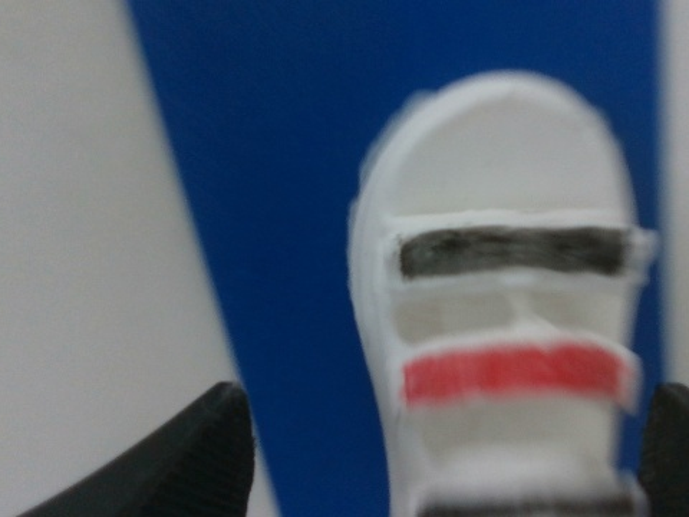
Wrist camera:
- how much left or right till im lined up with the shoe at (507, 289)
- 1.5 centimeters to the right, approximately.
